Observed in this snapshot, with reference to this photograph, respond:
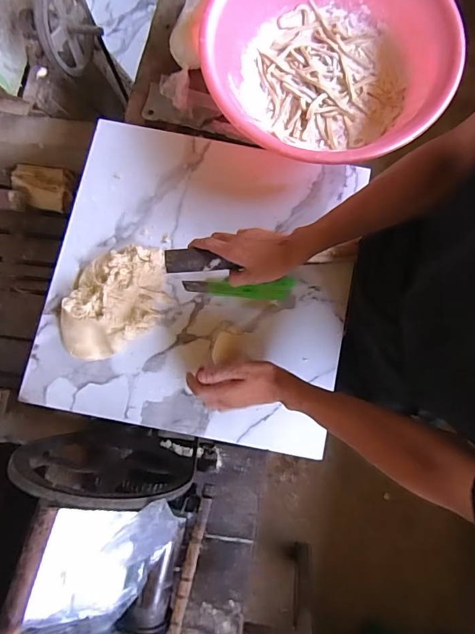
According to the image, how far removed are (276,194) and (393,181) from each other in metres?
0.261

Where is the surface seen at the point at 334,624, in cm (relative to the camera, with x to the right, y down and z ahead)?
(31.8, 94.4, 134.2)

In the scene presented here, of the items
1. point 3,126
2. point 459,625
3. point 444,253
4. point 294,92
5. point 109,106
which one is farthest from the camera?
point 459,625

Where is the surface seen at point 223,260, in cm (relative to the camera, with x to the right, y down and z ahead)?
(-1.7, -8.8, 58.2)

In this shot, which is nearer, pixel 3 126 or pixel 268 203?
pixel 268 203

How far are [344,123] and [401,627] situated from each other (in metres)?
1.542

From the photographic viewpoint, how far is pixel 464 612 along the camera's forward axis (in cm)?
135.1

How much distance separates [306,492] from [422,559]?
47.0 cm

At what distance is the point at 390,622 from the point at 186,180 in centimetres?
151.0

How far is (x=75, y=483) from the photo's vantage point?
64.2 cm

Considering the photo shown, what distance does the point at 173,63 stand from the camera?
74.1cm

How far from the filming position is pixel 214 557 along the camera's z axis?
2.913 feet

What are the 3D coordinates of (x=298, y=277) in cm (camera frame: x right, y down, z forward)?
(10.5, -7.2, 65.3)

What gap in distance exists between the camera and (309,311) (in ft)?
2.153

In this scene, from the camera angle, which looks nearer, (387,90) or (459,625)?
(387,90)

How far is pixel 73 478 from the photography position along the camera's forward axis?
0.646m

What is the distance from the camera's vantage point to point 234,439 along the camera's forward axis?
2.200 feet

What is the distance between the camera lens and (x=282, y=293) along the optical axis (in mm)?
660

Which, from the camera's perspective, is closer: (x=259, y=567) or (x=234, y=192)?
(x=234, y=192)

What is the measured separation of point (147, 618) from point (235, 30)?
94.6 centimetres

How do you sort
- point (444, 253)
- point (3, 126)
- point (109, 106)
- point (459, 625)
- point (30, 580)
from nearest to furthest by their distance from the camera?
point (444, 253) → point (30, 580) → point (3, 126) → point (109, 106) → point (459, 625)

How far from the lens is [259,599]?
1.409 metres

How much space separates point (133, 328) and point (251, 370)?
0.213m
